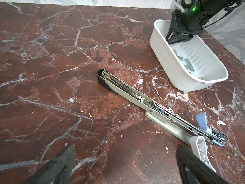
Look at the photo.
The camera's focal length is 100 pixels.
In the pointing direction, the distance still to close between the jaws and the opened stapler at column 129, row 91 is 6 inches.
Relative to the camera, the white tray at column 169, row 68 sits at a depth of 12 inches.
In this image, the opened stapler at column 129, row 91 sits on the gripper's right.
